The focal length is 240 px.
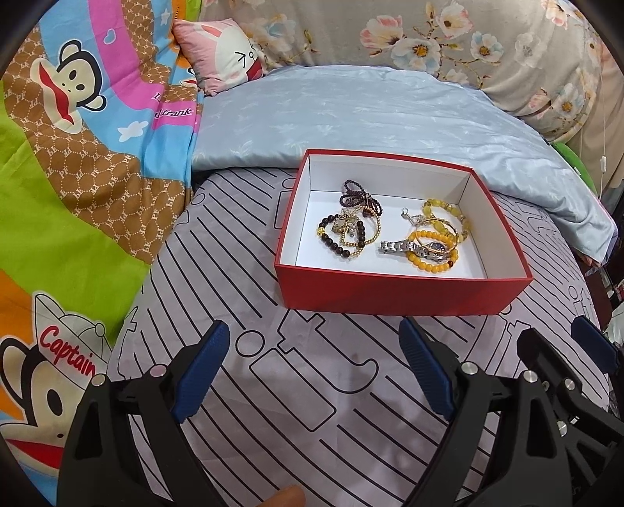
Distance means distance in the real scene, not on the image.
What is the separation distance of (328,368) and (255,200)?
0.232 meters

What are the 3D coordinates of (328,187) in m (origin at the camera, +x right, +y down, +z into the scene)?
(0.023, -0.091, 0.318)

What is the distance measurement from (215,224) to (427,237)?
0.264 meters

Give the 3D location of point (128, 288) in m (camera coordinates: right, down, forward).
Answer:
(-0.239, 0.045, 0.243)

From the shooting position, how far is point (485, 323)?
0.190 m

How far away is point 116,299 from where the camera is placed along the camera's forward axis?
218 millimetres

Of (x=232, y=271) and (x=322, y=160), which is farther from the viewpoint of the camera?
(x=322, y=160)

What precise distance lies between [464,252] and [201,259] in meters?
0.310

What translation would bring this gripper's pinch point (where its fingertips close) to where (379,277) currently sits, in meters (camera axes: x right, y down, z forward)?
(0.046, -0.018, 0.028)

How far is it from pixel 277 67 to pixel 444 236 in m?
1.027

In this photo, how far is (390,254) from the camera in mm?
251

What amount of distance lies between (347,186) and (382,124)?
20.6 cm

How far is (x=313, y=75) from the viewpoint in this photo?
0.720 m

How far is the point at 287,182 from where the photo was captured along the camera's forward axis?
13.27 inches

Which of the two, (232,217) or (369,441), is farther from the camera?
(232,217)

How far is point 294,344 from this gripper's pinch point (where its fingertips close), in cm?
7.8

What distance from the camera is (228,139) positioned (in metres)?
0.369

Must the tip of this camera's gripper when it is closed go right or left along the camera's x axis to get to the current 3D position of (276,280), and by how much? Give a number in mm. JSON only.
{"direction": "left", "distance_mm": 35}

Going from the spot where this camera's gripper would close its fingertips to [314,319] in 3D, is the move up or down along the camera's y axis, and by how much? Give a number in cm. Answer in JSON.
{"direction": "down", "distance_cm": 2.4}

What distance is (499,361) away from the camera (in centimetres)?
16.3

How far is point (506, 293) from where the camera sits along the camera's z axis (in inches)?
6.34

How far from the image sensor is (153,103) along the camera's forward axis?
0.349 m

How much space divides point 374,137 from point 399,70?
2.487ft

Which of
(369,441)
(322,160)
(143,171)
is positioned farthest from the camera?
(143,171)

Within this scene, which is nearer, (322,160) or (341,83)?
(322,160)

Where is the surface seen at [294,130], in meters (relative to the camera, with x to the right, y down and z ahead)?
(-0.030, -0.212, 0.377)

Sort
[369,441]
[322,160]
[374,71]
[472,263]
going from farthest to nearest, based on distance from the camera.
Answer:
[374,71], [322,160], [472,263], [369,441]
